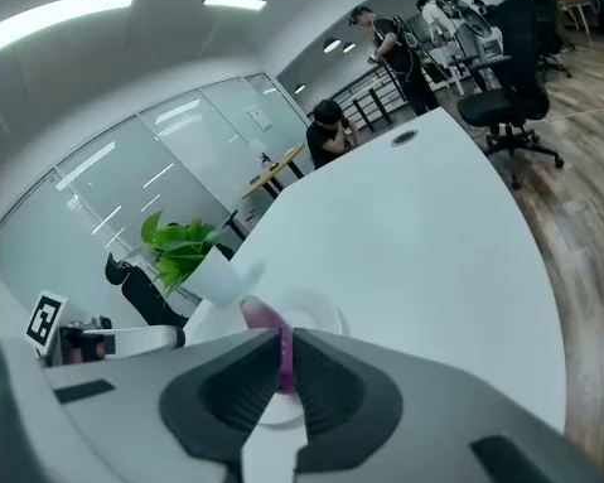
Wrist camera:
Which one is deeper in the image, the spot at pixel [167, 104] or the eggplant near [264, 318]?
the spot at pixel [167, 104]
which is nearer, the spot at pixel [405, 212] or the spot at pixel [242, 131]
the spot at pixel [405, 212]
Not the pixel distance, the real one: how far is the eggplant near [264, 318] from the spot at pixel [405, 212]?
21.2 centimetres
Could you check which is nearer to the camera, the spot at pixel [151, 199] or the spot at pixel [363, 72]?
the spot at pixel [151, 199]
what's the real distance the spot at pixel [167, 104] to the spot at pixel [242, 131]
119.5 centimetres
Can you tell how far the spot at pixel [373, 241] is from the camera?
23.3 centimetres
Estimate how far from the lens the spot at pixel [338, 271] is.
23.6 centimetres
Please estimate how far the spot at pixel [373, 241] lies from the spot at pixel [338, 271].
5.8 centimetres
